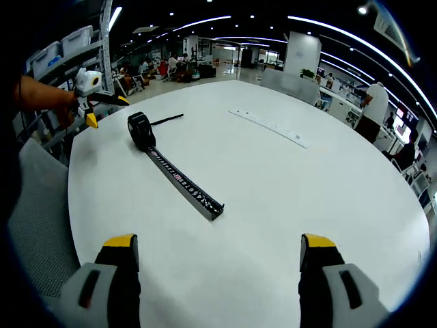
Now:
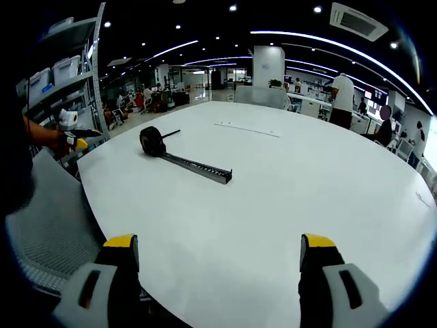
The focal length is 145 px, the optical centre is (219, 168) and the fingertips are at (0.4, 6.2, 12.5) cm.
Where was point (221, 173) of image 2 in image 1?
[209, 205]
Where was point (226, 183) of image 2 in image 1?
[213, 217]
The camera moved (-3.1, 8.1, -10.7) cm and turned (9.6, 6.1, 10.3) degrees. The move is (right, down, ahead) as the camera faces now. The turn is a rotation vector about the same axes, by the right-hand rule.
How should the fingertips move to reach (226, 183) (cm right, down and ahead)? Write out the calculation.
Match in image 1: (213, 217)
Lens distortion: small
Corrected for the turn = (213, 217) rotated by (-9.6, -6.1, -10.3) degrees = (208, 248)
Shift in y = 248 - 183 = 65 px
Pixels from centre = 248 - 168 = 80 px
Depth = (focal length * move down - pixels from centre * move ahead) / shift = (145 * 8.1 - 80 * (-10.7)) / 65 = (1174.5 - (-856)) / 65 = 2030.5 / 65 = 31.2 cm
Right of the camera ≈ 1.4 cm
Down from the camera ≈ 3.1 cm
From the fingertips = (right, down, depth) - fingertips = (1.4, 3.1, 31.2) - (0.4, 6.2, 12.5) = (1.0, -3.1, 18.7) cm
Would the fingertips close on that exact spot? no
